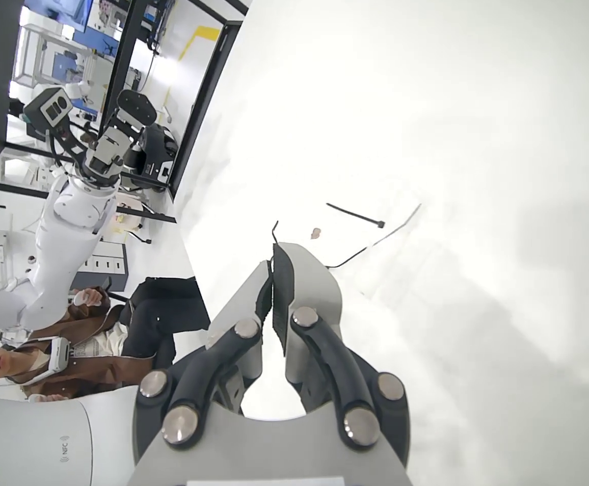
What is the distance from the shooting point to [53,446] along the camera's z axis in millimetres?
311

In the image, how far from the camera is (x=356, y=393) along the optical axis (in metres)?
0.063

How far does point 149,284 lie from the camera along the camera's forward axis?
0.980 m

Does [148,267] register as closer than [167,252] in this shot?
No

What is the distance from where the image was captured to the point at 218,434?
0.055 metres

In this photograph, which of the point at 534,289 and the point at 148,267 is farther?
the point at 148,267

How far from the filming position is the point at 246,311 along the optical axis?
0.089 meters

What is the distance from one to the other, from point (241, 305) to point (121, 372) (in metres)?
1.230

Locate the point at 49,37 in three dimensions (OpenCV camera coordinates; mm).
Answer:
(-3076, -2596, 2577)

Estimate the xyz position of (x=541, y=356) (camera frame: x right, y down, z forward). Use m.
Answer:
(0.141, 0.065, 0.134)

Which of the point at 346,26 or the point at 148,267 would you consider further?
the point at 148,267

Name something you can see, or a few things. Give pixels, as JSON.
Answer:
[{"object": "zip tie", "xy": [273, 231]}]

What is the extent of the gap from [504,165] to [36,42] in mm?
4798

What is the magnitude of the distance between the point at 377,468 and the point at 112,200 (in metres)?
0.565

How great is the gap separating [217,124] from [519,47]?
440mm

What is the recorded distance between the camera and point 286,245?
0.113 meters

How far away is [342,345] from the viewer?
7.7 cm

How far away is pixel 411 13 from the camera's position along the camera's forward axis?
21.1 cm
